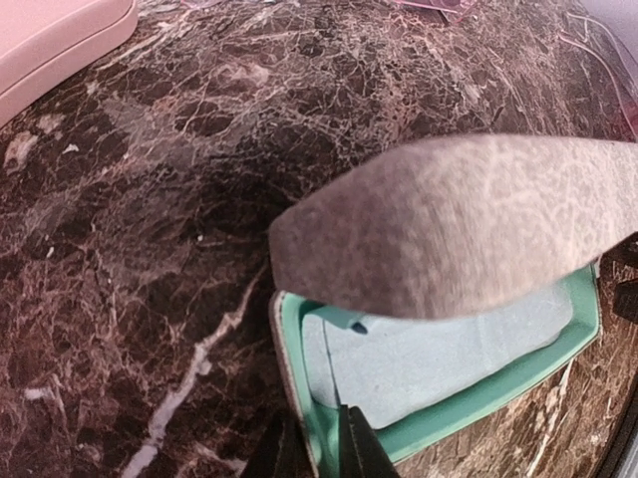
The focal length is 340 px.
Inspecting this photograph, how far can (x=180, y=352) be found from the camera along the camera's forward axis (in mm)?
93

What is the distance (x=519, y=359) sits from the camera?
123 mm

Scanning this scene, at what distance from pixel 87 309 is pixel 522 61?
0.272m

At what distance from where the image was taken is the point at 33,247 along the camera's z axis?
8.5 cm

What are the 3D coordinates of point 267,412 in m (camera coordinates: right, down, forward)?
(-0.013, 0.054, 0.097)

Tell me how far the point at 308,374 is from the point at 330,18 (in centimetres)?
14.8

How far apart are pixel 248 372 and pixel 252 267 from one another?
3.3 centimetres

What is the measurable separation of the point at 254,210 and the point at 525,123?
162 mm

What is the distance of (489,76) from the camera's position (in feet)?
0.530

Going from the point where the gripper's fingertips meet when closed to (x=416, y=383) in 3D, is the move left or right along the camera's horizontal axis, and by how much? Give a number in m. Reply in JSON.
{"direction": "right", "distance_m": 0.034}

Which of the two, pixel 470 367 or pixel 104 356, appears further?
pixel 470 367

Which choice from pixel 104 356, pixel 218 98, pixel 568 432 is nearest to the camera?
pixel 104 356

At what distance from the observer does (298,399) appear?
0.289 ft

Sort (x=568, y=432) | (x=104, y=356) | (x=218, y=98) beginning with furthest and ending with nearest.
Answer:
1. (x=568, y=432)
2. (x=218, y=98)
3. (x=104, y=356)

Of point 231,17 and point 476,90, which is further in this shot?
point 476,90

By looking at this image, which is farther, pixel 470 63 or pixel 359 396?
pixel 470 63

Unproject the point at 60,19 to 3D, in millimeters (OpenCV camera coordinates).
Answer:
(-78, -69, 71)

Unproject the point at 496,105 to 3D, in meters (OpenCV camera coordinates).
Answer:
(0.101, -0.073, 0.157)

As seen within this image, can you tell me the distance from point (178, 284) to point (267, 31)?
10.6 cm

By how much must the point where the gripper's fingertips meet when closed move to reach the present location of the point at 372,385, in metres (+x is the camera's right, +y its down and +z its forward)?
(0.018, -0.006, 0.012)

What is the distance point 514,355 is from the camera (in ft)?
0.404

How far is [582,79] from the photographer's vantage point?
0.700 ft

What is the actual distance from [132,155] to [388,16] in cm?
14.0

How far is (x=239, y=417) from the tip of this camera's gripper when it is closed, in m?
0.024

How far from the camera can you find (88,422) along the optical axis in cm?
8.0

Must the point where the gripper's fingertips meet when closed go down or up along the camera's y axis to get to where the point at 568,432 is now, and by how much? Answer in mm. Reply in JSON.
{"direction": "down", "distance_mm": 55}

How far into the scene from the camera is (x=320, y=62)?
128 millimetres
